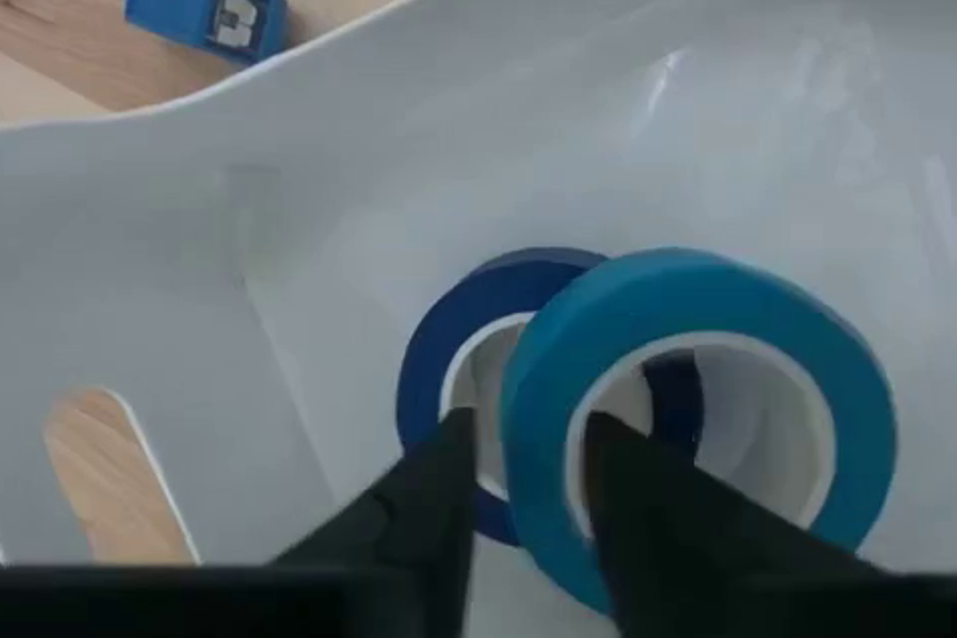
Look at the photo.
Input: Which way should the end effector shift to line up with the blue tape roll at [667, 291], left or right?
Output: Confirmed: right.
